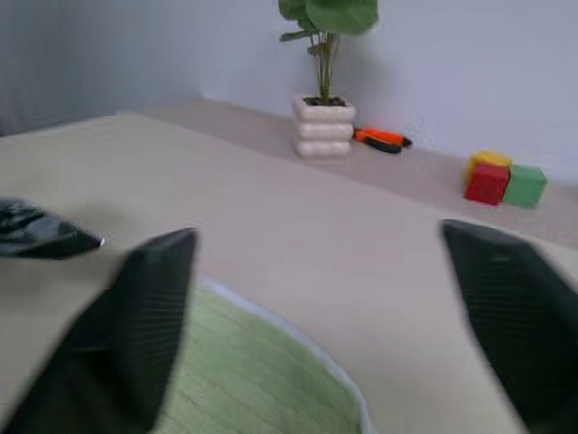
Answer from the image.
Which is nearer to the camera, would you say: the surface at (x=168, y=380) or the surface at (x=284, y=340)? The surface at (x=168, y=380)
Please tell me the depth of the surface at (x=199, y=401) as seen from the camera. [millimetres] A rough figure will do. About 196 millimeters
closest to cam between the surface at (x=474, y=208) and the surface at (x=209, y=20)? The surface at (x=474, y=208)
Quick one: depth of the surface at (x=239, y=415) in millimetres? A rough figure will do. About 189 millimeters
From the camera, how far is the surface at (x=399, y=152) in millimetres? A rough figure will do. About 587 millimeters
